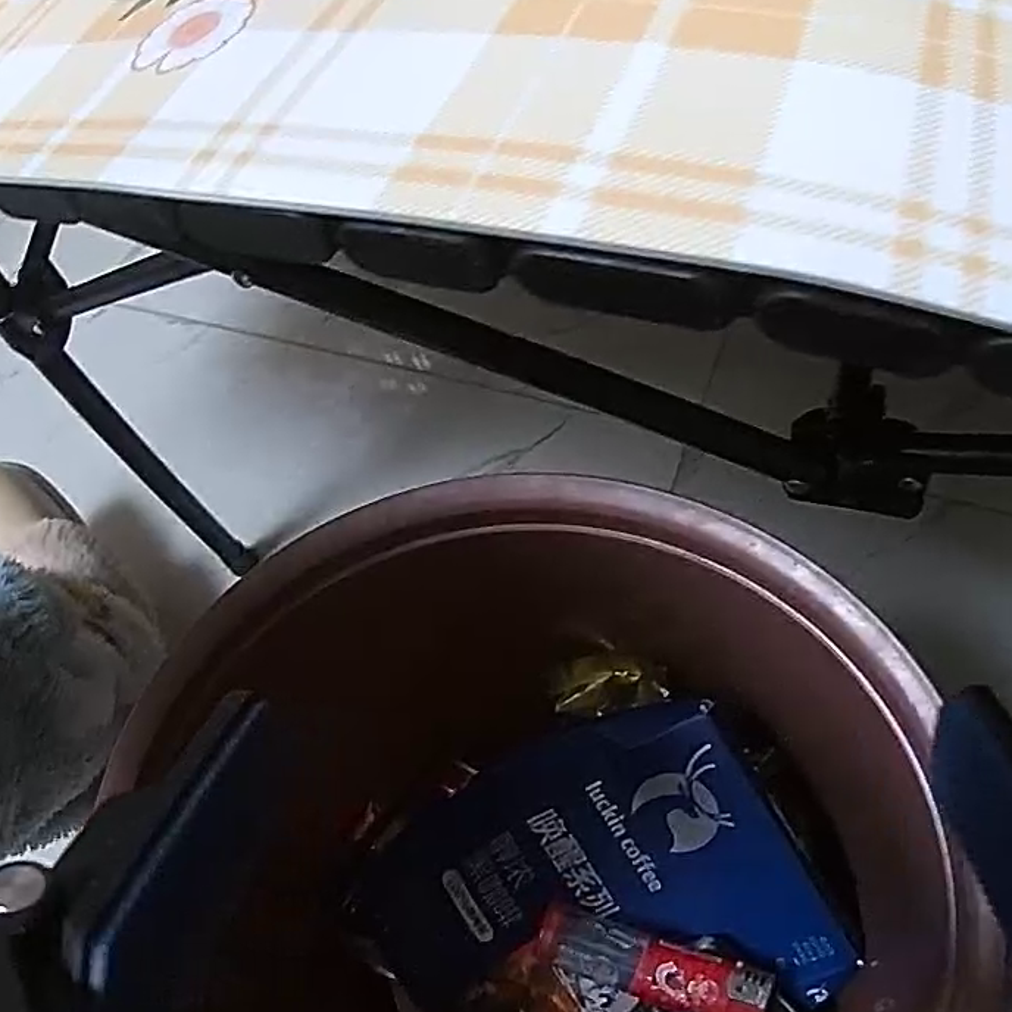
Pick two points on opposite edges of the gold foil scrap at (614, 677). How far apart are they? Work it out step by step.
True size ~ 4.5 cm
Edge pixels: (551, 690), (659, 669)
Apparent size = sqrt((659 - 551)**2 + (690 - 669)**2) = 110 px
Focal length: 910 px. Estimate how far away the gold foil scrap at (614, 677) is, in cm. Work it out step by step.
Distance = focal length * true size / apparent size = 910 * 4.5 / 110 = 37.2 cm
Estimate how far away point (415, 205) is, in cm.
11.5
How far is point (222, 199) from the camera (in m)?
0.122
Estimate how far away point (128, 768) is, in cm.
23.4
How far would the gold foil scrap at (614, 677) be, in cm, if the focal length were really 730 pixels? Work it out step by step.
Distance = focal length * true size / apparent size = 730 * 4.5 / 110 = 29.9 cm
